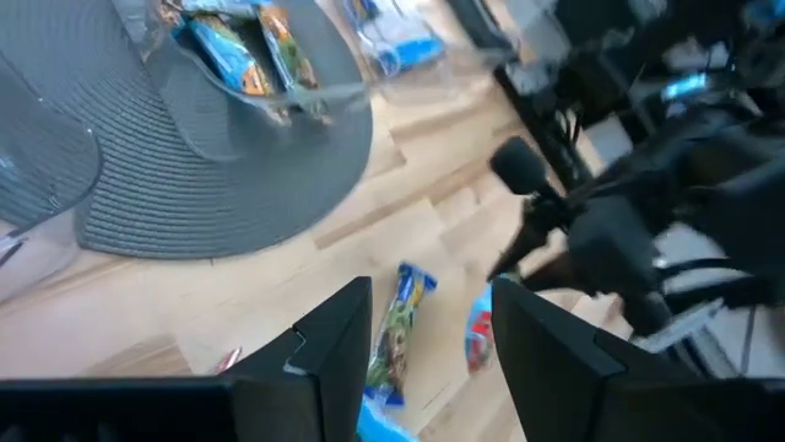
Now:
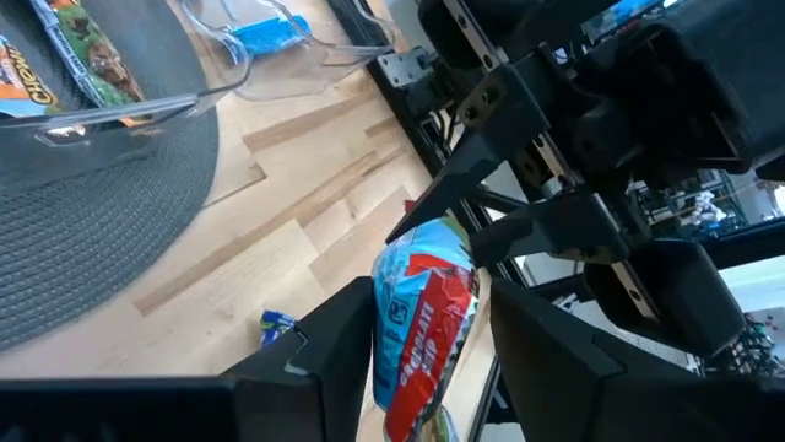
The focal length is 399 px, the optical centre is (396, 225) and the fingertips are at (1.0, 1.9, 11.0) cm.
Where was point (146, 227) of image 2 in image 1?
[322, 189]
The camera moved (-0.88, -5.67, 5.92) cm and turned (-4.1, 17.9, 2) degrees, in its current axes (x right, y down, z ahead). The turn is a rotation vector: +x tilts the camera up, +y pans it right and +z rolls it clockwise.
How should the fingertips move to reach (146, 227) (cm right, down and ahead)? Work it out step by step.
Match in image 1: (322, 189)
Lens distortion: small
Corrected for the turn = (322, 189) rotated by (4.1, -17.9, -2) degrees = (177, 159)
Shift in y = 159 - 227 = -68 px
Pixels from centre = 159 - 225 = -66 px
Depth = (focal length * move down - pixels from centre * move ahead) / shift = (399 * (-5.67) - (-66) * 5.92) / (-68) = (-2262.33 - (-390.72)) / (-68) = -1871.61 / (-68) = 27.5 cm
Right of the camera ~ -17.4 cm
Down from the camera ~ 0.1 cm
From the fingertips = (right, down, depth) - fingertips = (-17.4, 0.1, 27.5) - (1.0, 1.9, 11.0) = (-18.4, -1.8, 16.5) cm
Between the fingers? no
